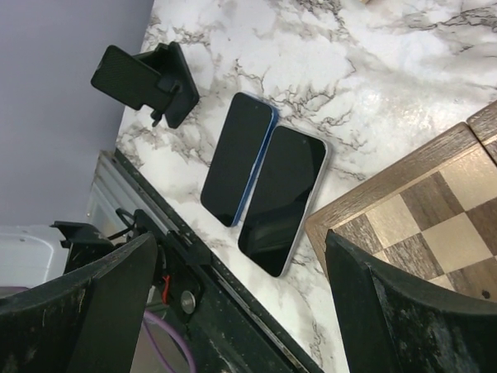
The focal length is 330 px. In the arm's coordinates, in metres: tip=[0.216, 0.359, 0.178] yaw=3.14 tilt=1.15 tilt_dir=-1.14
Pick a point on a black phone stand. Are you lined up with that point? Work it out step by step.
Black phone stand: at (154, 78)
Going straight down, the gripper lands at: (367, 236)
Error right in the picture ≈ -0.244 m
Error up in the picture ≈ 0.196 m
Picture right, in the arm's axes = (cos(yaw), sin(yaw)) = (cos(3.14), sin(3.14)) = (-1.000, 0.002)
Picture up, in the arm's axes = (-sin(yaw), cos(yaw)) = (-0.002, -1.000)
Move = error right × picture right + error up × picture up = -0.244 × (-1.000, 0.002) + 0.196 × (-0.002, -1.000) = (0.244, -0.196) m
Goal = tip + move = (0.216, 0.359) + (0.244, -0.196) = (0.460, 0.163) m
Length of the move = √(0.244² + (-0.196)²) = 0.313 m
Lined up (within 0.02 m)? 0.313 ≥ 0.02, so no
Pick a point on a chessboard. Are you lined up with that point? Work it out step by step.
Chessboard: at (435, 215)
Going straight down, the gripper lands at: (367, 236)
Error right in the picture ≈ 0.048 m
Error up in the picture ≈ 0.013 m
Picture right, in the arm's axes = (cos(yaw), sin(yaw)) = (cos(3.14), sin(3.14)) = (-1.000, 0.002)
Picture up, in the arm's axes = (-sin(yaw), cos(yaw)) = (-0.002, -1.000)
Move = error right × picture right + error up × picture up = 0.048 × (-1.000, 0.002) + 0.013 × (-0.002, -1.000) = (-0.048, -0.013) m
Goal = tip + move = (0.216, 0.359) + (-0.048, -0.013) = (0.168, 0.346) m
Length of the move = √((-0.048)² + (-0.013)²) = 0.050 m
Lined up (within 0.02 m)? 0.050 ≥ 0.02, so no
